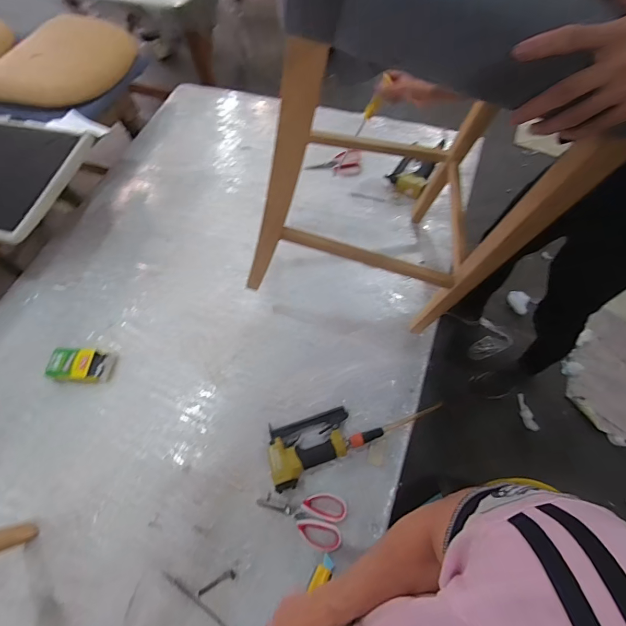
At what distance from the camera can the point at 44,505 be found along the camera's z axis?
84.7cm

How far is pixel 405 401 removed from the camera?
2.934 feet

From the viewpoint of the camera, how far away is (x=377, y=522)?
78.5cm

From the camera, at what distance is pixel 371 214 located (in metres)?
1.09

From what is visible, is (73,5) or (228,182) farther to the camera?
(73,5)

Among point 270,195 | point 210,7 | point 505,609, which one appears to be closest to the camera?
point 505,609

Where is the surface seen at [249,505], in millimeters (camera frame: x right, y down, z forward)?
(-133, 406, 806)

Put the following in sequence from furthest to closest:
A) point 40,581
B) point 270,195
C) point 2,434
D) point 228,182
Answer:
point 228,182 → point 2,434 → point 40,581 → point 270,195

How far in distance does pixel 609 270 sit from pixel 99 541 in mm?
1301

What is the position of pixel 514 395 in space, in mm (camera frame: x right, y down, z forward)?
(775, 316, 1425)

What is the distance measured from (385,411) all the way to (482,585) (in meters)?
0.69

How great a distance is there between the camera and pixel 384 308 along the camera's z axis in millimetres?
999

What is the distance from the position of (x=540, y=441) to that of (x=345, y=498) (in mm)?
967

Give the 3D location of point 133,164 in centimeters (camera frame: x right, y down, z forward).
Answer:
(-64.0, -53.2, 133.5)

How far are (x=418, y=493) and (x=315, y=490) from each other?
0.71 meters

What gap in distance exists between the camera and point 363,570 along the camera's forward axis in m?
0.47

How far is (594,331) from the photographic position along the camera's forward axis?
58.81 inches

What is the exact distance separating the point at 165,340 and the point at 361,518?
0.63 meters

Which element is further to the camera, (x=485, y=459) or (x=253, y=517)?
(x=485, y=459)

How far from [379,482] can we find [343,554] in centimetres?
15.3

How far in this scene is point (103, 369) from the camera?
37.93 inches

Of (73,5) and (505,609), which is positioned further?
(73,5)

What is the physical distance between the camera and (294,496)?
0.80m
